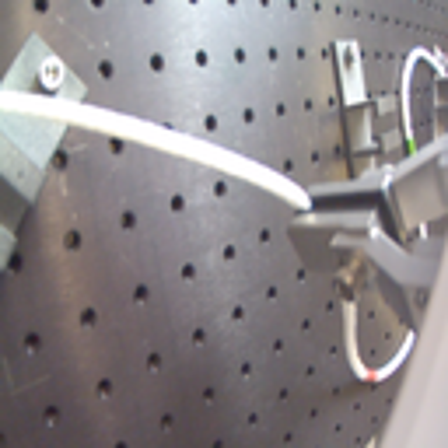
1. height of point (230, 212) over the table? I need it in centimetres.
0.0 cm
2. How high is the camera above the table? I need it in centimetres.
14.9 cm
